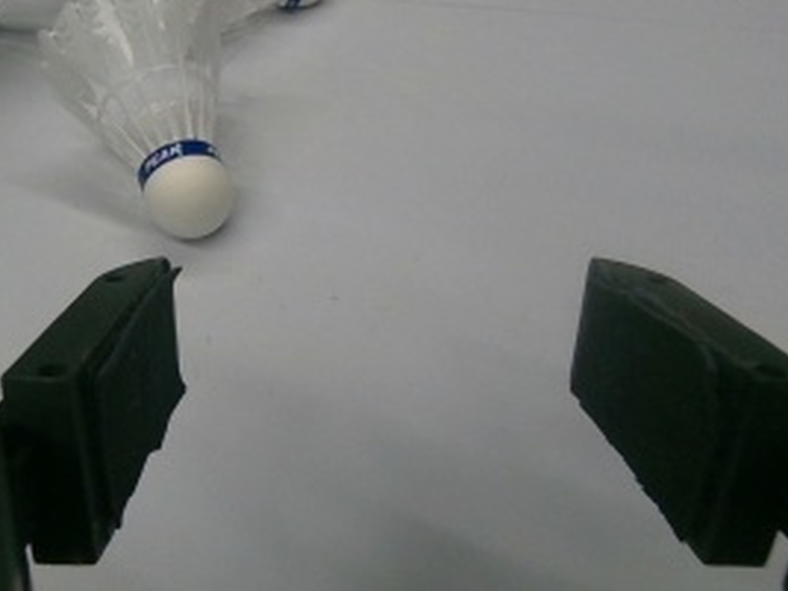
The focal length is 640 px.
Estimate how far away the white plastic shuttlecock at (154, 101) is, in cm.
20.1
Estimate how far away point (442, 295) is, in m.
0.17
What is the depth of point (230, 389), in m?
0.16
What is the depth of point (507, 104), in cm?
22.5
